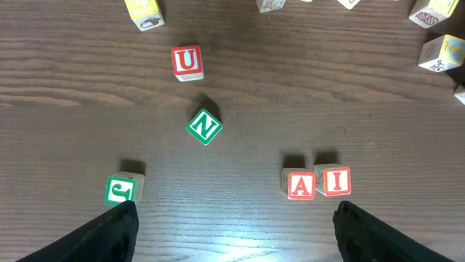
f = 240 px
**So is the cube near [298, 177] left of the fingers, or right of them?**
Right, I think.

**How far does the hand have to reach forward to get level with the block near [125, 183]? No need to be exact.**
5 inches along the approach axis.

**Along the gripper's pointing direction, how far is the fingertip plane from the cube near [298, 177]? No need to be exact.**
5 inches ahead.

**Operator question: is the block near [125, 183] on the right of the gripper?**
no

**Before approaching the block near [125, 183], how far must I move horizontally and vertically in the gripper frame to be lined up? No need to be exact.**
The gripper should go 5 inches to the left and 3 inches down.

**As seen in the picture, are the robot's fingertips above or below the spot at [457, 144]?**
The robot's fingertips appear below the spot at [457, 144] in the picture.

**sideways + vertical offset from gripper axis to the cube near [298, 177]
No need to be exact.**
Aligning the claw with the cube near [298, 177] in the gripper frame takes 3 inches to the right and 3 inches down.

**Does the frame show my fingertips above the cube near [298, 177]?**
No.

